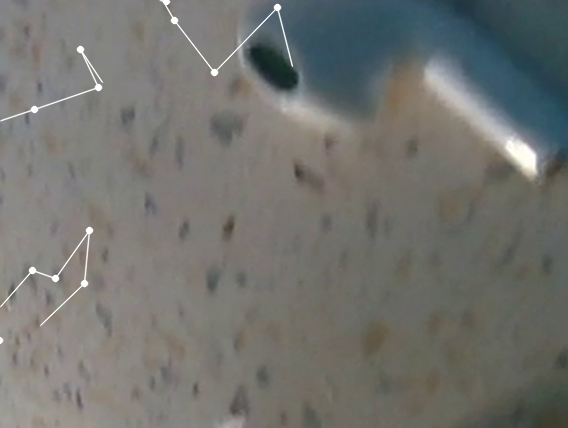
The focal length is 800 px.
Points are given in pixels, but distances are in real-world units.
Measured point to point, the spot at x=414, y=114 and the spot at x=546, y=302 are 2.3 cm apart.
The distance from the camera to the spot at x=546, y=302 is 8.1 cm.
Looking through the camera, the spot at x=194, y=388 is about 10.2 cm away.
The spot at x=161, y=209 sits 10.1 cm from the camera.
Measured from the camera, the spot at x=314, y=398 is 9.4 cm away.
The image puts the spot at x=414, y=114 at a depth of 8.5 cm.
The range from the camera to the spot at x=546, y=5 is 7.8 cm.
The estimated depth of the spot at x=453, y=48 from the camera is 7.7 cm.
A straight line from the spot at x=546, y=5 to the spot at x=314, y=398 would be 4.8 cm long.
